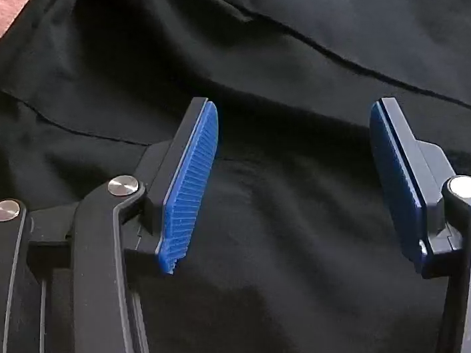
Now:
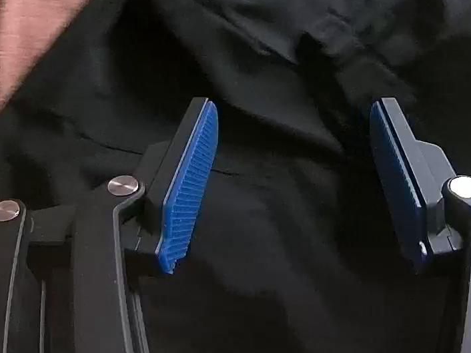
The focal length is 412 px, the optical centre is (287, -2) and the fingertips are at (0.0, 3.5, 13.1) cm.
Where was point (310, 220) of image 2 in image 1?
[298, 205]
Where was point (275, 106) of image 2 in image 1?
[258, 81]
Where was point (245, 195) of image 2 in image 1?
[224, 180]
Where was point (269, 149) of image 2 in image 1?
[250, 128]
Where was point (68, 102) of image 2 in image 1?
[25, 84]
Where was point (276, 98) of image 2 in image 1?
[260, 73]
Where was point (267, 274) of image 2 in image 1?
[254, 264]
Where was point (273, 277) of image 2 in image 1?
[260, 268]
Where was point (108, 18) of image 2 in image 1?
out of view
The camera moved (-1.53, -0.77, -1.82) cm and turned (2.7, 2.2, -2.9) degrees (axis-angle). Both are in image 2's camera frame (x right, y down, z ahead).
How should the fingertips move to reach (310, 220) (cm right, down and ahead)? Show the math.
In image 1: (298, 205)
Lens distortion: large, but it mostly cancels out here
With the camera's turn undone = (298, 205) rotated by (-2.7, -2.2, 2.9) degrees = (271, 230)
Shift in x = 271 - 310 = -39 px
Pixels from centre = 271 - 287 = -16 px
Depth = (focal length × move right - pixels from centre × move ahead) / shift = (412 × (-1.53) - (-16) × (-1.82)) / (-39) = (-630.36 - 29.12) / (-39) = -659.48 / (-39) = 16.9 cm
Right of the camera ≈ 1.0 cm
Down from the camera ≈ 10.2 cm
From the fingertips = (right, down, depth) - fingertips = (1.0, 10.2, 16.9) - (0.0, 3.5, 13.1) = (1.0, 6.7, 3.8) cm
Would closing now pinch that exact spot? no
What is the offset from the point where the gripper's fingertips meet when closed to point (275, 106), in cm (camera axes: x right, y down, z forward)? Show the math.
In image 1: (258, 81)
Lens distortion: small
With the camera's turn undone = (258, 81) rotated by (-2.7, -2.2, 2.9) degrees = (237, 100)
Shift in x = 237 - 275 = -38 px
Pixels from centre = 237 - 287 = -50 px
Depth = (focal length × move right - pixels from centre × move ahead) / shift = (412 × (-1.53) - (-50) × (-1.82)) / (-38) = (-630.36 - 91) / (-38) = -721.36 / (-38) = 19.0 cm
Right of the camera = (x - centre x) × depth / focal length = (275 - 287) × 19.0 / 412 = -0.6 cm
Down from the camera = (y - centre y) × depth / focal length = (106 - (-2)) × 19.0 / 412 = 5.0 cm
From the fingertips = (right, down, depth) - fingertips = (-0.6, 5.0, 19.0) - (0.0, 3.5, 13.1) = (-0.6, 1.5, 5.9) cm
Would closing now pinch that exact spot? no
